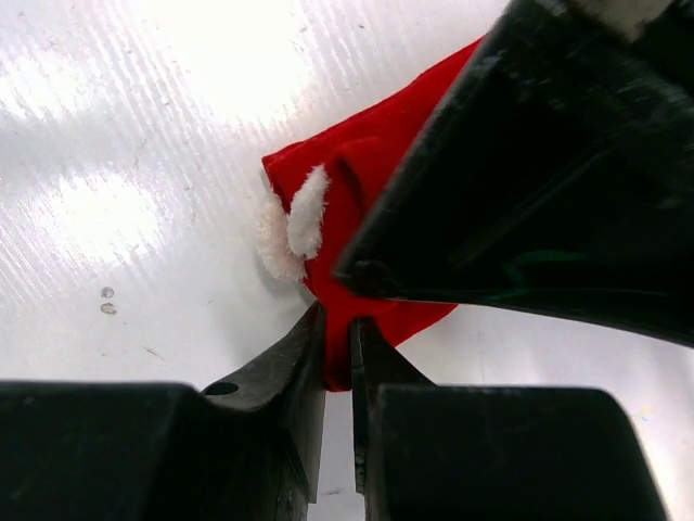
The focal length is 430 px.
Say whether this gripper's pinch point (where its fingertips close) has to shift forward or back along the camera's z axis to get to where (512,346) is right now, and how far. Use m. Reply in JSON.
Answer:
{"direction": "forward", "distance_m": 0.028}

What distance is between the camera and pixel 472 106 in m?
0.075

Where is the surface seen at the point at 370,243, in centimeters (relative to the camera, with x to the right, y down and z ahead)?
(0.4, -0.4, 10.8)

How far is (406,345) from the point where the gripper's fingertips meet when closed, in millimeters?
33

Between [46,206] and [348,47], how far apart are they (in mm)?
111

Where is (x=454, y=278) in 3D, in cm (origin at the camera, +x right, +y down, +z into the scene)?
(2.4, 0.5, 10.3)

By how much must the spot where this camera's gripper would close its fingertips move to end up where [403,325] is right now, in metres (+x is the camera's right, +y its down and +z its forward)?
(0.022, 0.005, 0.003)

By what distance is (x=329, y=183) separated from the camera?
0.134 meters

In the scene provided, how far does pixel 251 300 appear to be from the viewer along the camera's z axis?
0.148 metres

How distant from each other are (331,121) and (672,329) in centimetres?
11.5

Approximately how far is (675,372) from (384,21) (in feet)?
0.677

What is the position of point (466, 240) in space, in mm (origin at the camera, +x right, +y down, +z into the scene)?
(25, -4, 96)

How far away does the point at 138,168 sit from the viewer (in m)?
0.135

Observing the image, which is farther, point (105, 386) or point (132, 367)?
point (132, 367)

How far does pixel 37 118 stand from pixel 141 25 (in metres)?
0.042

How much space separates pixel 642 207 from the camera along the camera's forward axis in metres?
0.075

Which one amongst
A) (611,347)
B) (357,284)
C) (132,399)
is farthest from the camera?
(611,347)

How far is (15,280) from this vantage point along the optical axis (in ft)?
0.426

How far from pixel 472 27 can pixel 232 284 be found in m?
0.129

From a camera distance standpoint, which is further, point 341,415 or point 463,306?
point 463,306

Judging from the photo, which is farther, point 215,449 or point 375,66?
point 375,66

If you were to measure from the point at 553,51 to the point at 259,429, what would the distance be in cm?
6.3

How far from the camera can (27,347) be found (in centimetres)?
13.2

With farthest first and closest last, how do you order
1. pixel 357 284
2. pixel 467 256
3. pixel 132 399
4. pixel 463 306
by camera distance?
pixel 463 306 → pixel 357 284 → pixel 467 256 → pixel 132 399

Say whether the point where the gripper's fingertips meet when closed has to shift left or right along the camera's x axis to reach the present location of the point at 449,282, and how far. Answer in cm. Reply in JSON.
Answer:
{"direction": "right", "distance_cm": 2.8}

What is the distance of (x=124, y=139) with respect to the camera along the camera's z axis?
0.133 meters

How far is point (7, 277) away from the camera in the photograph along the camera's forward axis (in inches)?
5.08
